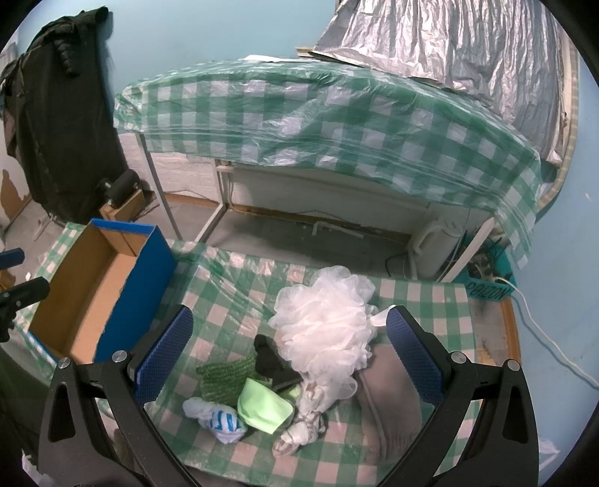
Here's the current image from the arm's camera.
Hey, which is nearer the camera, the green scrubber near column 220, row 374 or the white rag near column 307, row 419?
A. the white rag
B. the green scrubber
A.
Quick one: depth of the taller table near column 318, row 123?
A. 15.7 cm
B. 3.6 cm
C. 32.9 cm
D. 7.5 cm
C.
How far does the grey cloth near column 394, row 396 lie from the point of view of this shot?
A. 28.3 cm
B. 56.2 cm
A.
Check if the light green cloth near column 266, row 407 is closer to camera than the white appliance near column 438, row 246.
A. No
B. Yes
B.
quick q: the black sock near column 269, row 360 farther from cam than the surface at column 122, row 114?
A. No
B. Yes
A.
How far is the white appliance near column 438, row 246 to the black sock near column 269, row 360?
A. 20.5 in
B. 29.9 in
B.
